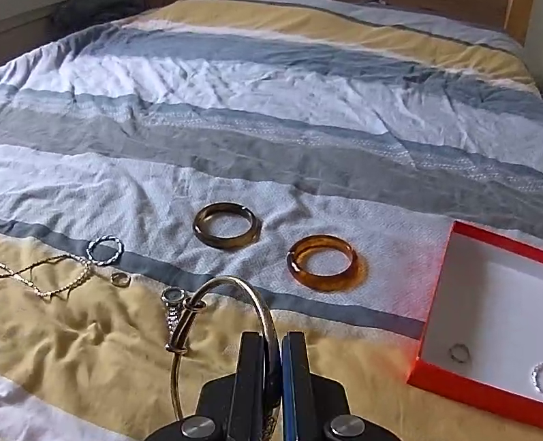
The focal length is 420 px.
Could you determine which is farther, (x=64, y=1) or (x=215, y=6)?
(x=64, y=1)

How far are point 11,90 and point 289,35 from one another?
0.92 metres

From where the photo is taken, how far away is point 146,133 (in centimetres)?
67.9

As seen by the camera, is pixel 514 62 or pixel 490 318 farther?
pixel 514 62

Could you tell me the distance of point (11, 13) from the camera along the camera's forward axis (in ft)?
4.97

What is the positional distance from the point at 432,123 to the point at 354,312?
570mm

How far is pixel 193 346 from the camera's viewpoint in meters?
0.35

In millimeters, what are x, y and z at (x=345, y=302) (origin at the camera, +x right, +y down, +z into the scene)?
(72, 79, 399)

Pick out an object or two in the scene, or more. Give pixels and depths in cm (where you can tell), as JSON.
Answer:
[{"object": "thin gold wire bangle", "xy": [239, 318]}, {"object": "amber bangle", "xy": [324, 263]}, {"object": "dark bangle", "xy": [227, 224]}, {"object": "red box", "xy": [515, 318], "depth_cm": 38.1}, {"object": "small ring", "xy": [121, 279]}]

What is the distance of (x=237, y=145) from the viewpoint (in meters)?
0.66

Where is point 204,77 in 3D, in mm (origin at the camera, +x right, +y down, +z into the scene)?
(-159, -341, 948)

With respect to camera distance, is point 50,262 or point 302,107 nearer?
point 50,262

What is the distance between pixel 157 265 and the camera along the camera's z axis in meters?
0.42

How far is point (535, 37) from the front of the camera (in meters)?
1.58

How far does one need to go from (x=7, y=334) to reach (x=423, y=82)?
111.5 centimetres

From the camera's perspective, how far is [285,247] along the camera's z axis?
0.47 meters

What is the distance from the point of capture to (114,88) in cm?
87.4

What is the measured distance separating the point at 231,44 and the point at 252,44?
0.06 meters
